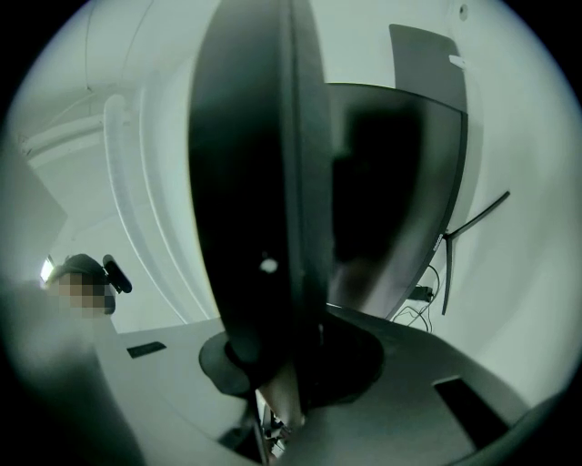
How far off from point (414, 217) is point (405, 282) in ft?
0.584

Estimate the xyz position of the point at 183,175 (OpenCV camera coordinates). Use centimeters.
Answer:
(-69.3, -39.0, 70.6)

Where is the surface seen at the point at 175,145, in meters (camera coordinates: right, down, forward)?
(-0.700, -0.552, 0.595)

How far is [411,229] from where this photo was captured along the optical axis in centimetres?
23.9

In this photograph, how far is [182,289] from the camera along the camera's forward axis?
2.957 feet

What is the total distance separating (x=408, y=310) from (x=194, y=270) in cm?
136.7

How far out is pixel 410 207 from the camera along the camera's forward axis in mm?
221

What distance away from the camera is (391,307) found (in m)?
0.334

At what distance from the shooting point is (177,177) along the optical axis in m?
0.681

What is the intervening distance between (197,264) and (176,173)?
705 mm

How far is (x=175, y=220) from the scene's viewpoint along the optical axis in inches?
29.82

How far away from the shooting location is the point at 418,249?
0.821ft

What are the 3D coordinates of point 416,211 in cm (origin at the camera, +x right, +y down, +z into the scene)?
(25.6, -5.0, 22.0)

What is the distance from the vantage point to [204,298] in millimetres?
1126

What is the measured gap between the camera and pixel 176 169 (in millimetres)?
660
